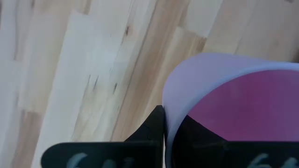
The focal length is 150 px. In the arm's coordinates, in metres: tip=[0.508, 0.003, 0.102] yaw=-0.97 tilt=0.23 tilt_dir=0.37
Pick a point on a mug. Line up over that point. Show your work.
Mug: pixel (233, 112)
Going straight down, the gripper lands at: (154, 89)
Gap right in the image ≈ 0.065 m
Gap up in the image ≈ -0.008 m
Image right, in the arm's axes = (cos(yaw), sin(yaw)) = (cos(-0.97), sin(-0.97)) = (0.565, -0.825)
Image up, in the arm's axes = (-sin(yaw), cos(yaw)) = (0.825, 0.565)
Move = gap right × image right + gap up × image up = 0.065 × (0.565, -0.825) + (-0.008) × (0.825, 0.565) = (0.030, -0.058) m
Target = tip + move = (0.508, 0.003) + (0.030, -0.058) = (0.538, -0.055) m
Distance to move = √(0.030² + (-0.058)²) = 0.065 m
Already lined up (within 0.02 m)? 0.065 ≥ 0.02, so no
